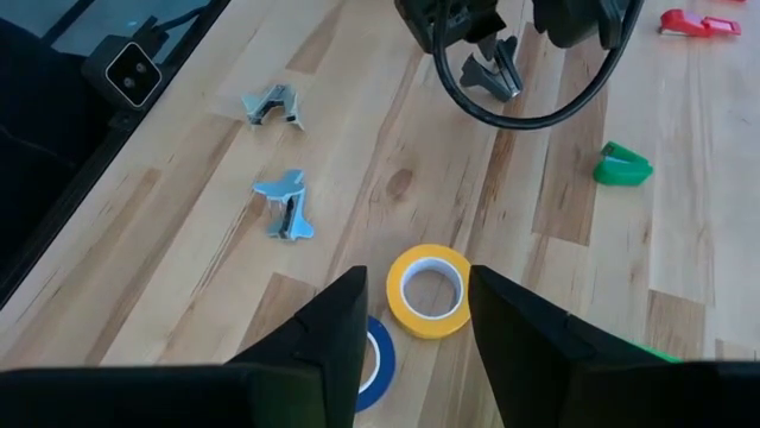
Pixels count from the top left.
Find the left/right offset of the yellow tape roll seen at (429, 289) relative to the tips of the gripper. 1.9 cm right to line up with the yellow tape roll seen at (429, 289).
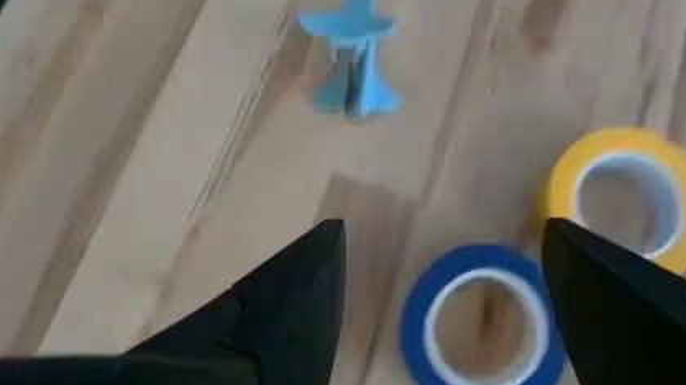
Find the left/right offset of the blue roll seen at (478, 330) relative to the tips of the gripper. 2.0 cm right to line up with the blue roll seen at (478, 330).
